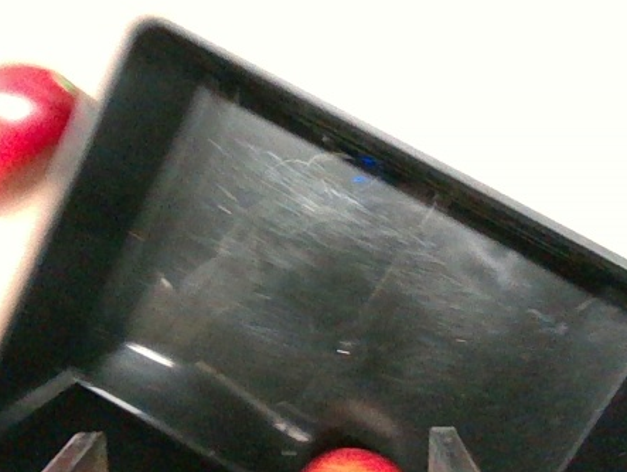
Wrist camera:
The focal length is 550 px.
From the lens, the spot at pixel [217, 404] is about 348 millimeters away.
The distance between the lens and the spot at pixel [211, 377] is 347 millimeters.
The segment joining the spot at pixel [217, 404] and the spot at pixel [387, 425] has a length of 108 millimeters.
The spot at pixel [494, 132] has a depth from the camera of 312 millimeters.
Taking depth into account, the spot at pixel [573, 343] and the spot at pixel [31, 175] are 334 millimeters apart.
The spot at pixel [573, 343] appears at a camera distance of 322 millimeters.
